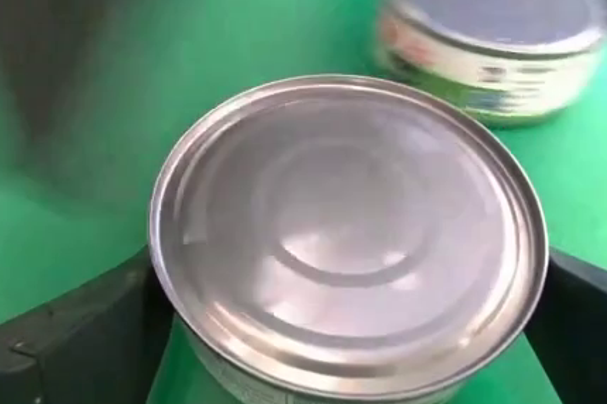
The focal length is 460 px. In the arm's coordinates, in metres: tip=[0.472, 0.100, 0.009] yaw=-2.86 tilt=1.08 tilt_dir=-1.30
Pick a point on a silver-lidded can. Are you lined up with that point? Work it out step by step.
Silver-lidded can: at (349, 233)
Spot straight below the gripper: (345, 261)
Offset right in the picture ≈ -0.001 m
Offset up in the picture ≈ -0.003 m
Picture right, in the arm's axes = (cos(yaw), sin(yaw)) = (cos(-2.86), sin(-2.86)) = (-0.961, -0.278)
Picture up, in the arm's axes = (-sin(yaw), cos(yaw)) = (0.278, -0.961)
Move = offset right × picture right + offset up × picture up = -0.001 × (-0.961, -0.278) + (-0.003) × (0.278, -0.961) = (0.000, 0.003) m
Target = tip + move = (0.472, 0.100) + (0.000, 0.003) = (0.472, 0.103) m
Distance to move = √(0.000² + 0.003²) = 0.003 m
Lined up (within 0.02 m)? 0.003 < 0.02, so yes
